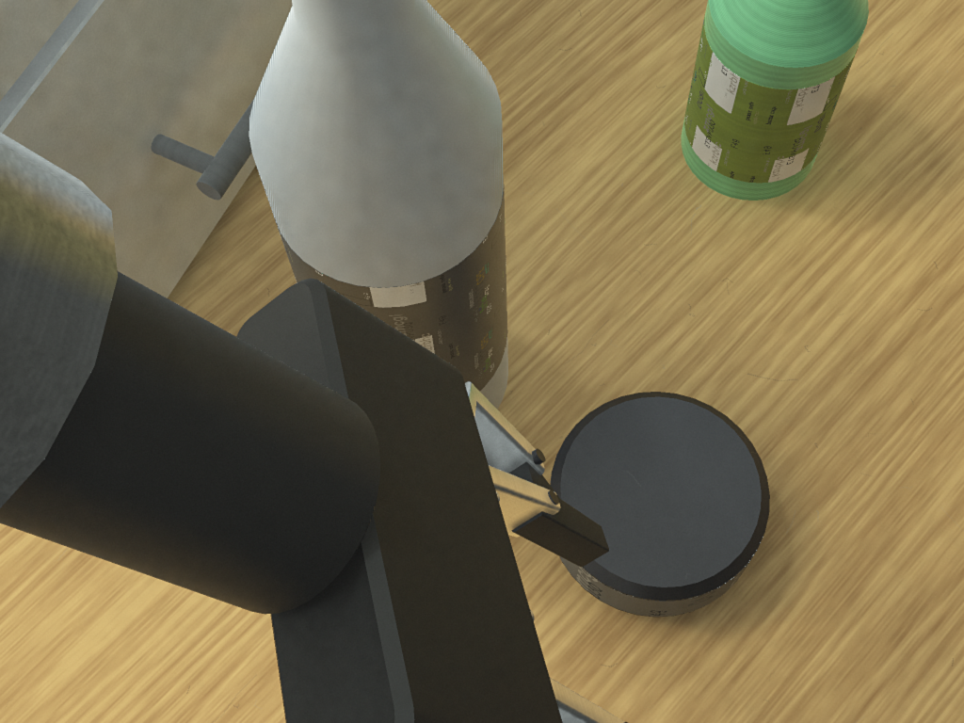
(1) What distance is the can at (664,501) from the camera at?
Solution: 19.0 inches.
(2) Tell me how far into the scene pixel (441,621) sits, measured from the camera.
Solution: 10.1 inches.
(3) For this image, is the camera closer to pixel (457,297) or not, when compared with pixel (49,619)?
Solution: Yes.
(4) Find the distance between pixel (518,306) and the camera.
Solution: 22.0 inches.
